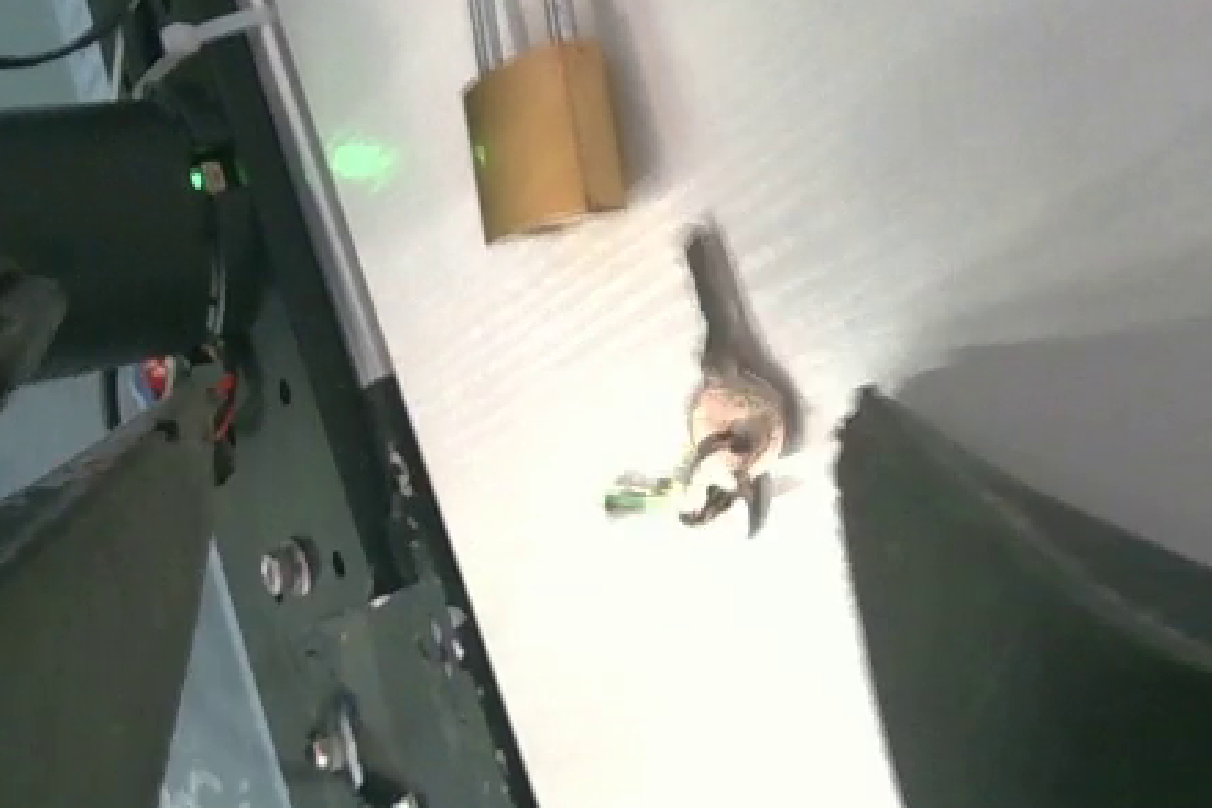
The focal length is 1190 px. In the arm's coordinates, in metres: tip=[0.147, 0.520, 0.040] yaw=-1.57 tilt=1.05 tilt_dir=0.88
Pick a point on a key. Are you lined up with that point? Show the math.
Key: pixel (724, 405)
Spot straight below the gripper: (716, 357)
Gap right in the image ≈ 0.004 m
Gap up in the image ≈ -0.006 m
Image right, in the arm's axes = (cos(yaw), sin(yaw)) = (cos(-1.57), sin(-1.57)) = (0.001, -1.000)
Image up, in the arm's axes = (-sin(yaw), cos(yaw)) = (1.000, 0.001)
Move = gap right × image right + gap up × image up = 0.004 × (0.001, -1.000) + (-0.006) × (1.000, 0.001) = (-0.006, -0.004) m
New position = tip + move = (0.147, 0.520) + (-0.006, -0.004) = (0.141, 0.516) m
Length of the move = √((-0.006)² + (-0.004)²) = 0.007 m
Lined up (within 0.02 m)? 0.007 < 0.02, so yes
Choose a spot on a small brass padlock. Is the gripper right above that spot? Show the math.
Small brass padlock: pixel (537, 94)
Spot straight below the gripper: (716, 357)
Gap right in the image ≈ -0.030 m
Gap up in the image ≈ 0.034 m
Image right, in the arm's axes = (cos(yaw), sin(yaw)) = (cos(-1.57), sin(-1.57)) = (0.001, -1.000)
Image up, in the arm's axes = (-sin(yaw), cos(yaw)) = (1.000, 0.001)
Move = gap right × image right + gap up × image up = -0.030 × (0.001, -1.000) + 0.034 × (1.000, 0.001) = (0.034, 0.030) m
New position = tip + move = (0.147, 0.520) + (0.034, 0.030) = (0.181, 0.550) m
Length of the move = √(0.034² + 0.030²) = 0.045 m
Lined up (within 0.02 m)? 0.045 ≥ 0.02, so no
